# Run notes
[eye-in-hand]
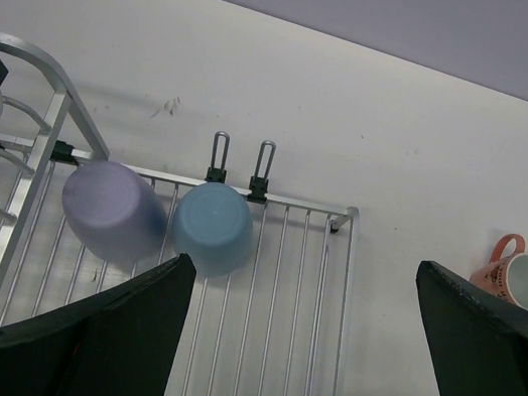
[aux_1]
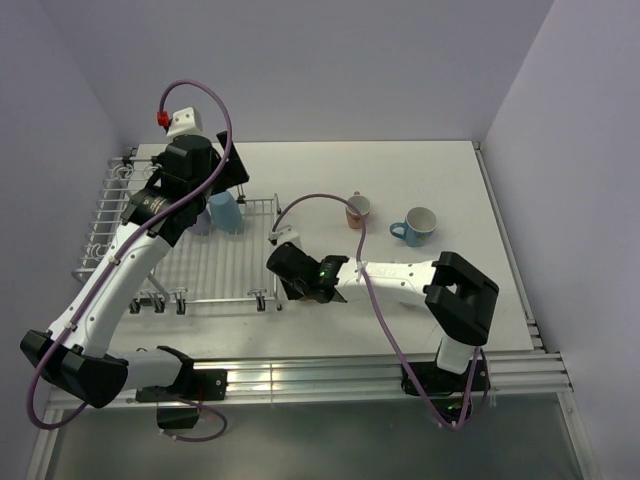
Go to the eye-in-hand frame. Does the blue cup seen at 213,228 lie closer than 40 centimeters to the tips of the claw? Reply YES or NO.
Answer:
YES.
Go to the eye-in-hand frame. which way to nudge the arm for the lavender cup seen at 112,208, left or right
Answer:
Left.
